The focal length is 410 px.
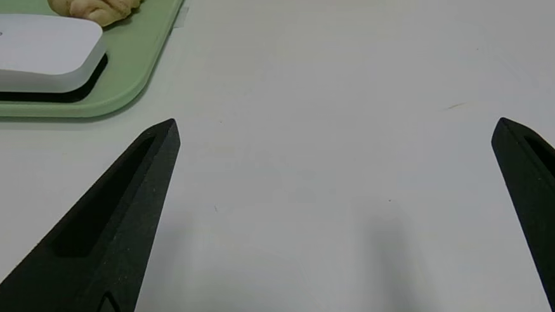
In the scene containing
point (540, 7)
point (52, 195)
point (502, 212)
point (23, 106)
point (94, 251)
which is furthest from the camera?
point (540, 7)

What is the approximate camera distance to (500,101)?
0.836 feet

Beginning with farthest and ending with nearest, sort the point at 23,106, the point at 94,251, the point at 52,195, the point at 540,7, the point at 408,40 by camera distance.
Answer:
1. the point at 540,7
2. the point at 408,40
3. the point at 23,106
4. the point at 52,195
5. the point at 94,251

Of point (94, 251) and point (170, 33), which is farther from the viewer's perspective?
point (170, 33)

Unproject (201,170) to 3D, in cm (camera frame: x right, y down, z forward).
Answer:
(-4.1, 0.8, 22.5)

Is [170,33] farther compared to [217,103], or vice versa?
[170,33]

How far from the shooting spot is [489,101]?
0.834 ft

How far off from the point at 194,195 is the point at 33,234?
77 millimetres

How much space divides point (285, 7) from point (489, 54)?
16.3 centimetres

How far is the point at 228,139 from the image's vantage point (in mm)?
240

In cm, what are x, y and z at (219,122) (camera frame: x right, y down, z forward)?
(-3.4, -2.0, 24.9)

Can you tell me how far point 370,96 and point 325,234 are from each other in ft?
0.351

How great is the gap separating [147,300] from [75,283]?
11.2 centimetres

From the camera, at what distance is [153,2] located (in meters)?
0.346

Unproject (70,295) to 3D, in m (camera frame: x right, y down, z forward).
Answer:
(-0.035, 0.024, 0.072)

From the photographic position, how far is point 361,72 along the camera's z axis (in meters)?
0.278

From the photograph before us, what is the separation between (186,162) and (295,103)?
0.254 ft

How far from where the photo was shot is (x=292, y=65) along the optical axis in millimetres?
286

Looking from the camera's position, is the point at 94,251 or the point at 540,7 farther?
the point at 540,7

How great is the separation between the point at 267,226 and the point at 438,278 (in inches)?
3.18

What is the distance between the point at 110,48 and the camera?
0.303m

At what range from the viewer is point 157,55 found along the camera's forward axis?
289 millimetres

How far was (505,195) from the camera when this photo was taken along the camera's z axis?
20.6 cm
